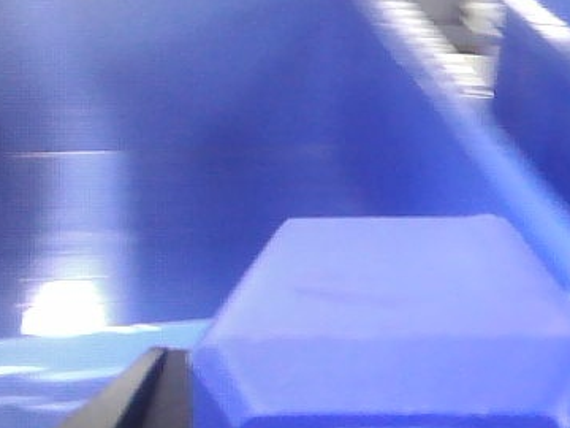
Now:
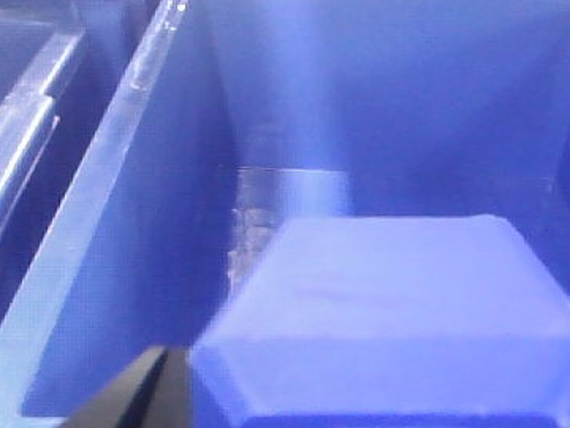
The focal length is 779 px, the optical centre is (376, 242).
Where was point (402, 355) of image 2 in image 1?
moved
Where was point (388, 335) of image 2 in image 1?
moved
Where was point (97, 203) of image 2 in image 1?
out of view
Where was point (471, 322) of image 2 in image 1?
moved
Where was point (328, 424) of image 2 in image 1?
moved
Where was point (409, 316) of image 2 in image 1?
moved
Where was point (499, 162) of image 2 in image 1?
[272, 133]
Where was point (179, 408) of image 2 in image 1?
on the gripper
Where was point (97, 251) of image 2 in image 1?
out of view
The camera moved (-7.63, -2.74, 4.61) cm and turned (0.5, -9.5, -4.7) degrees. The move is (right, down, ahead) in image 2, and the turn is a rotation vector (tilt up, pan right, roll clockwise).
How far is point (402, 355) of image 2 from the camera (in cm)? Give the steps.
Same point in image 1: it moved, so can't triangulate
Estimated depth ~ 8.1 cm
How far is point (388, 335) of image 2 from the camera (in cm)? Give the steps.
Same point in image 1: it moved, so can't triangulate
Estimated depth ~ 8.3 cm
